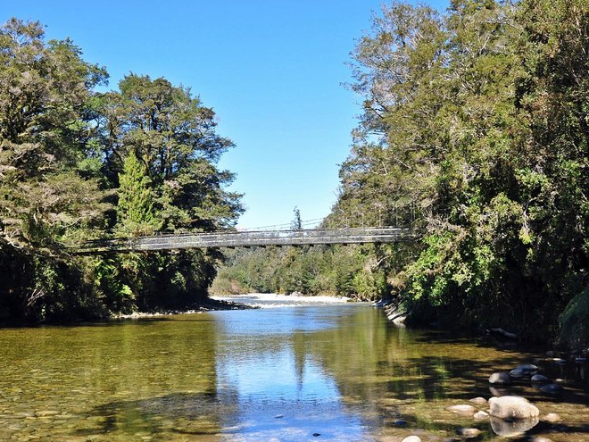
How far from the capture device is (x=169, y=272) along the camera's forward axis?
48.3 meters

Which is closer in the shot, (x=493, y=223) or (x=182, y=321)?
(x=493, y=223)

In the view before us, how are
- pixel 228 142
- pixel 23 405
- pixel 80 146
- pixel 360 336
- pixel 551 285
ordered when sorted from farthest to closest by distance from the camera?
pixel 228 142 > pixel 80 146 > pixel 360 336 > pixel 551 285 > pixel 23 405

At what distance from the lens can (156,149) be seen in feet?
162

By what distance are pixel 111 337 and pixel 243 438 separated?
1667cm

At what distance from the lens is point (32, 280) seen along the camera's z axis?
1201 inches

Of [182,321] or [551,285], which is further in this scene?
[182,321]

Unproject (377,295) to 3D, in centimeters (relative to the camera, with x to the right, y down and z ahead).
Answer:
(850, 767, 6224)

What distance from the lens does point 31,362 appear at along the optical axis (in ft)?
50.0

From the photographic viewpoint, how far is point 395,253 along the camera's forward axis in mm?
30933

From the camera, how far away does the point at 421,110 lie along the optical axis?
2380 cm

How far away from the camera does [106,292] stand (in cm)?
3882

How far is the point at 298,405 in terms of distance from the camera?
1011 centimetres

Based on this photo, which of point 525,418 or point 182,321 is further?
point 182,321

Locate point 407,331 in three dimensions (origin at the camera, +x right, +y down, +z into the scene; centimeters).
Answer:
(476, 468, 2550)

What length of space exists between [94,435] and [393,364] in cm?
878

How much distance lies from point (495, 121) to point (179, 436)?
46.0 feet

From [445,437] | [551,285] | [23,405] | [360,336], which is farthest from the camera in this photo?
[360,336]

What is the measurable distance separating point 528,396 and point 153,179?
42.7 m

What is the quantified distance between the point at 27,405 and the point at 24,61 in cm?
2574

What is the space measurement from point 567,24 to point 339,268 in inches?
2629

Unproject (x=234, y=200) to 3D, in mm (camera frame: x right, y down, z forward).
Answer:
(-5430, -1839, 53290)

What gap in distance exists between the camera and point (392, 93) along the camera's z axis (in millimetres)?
28663
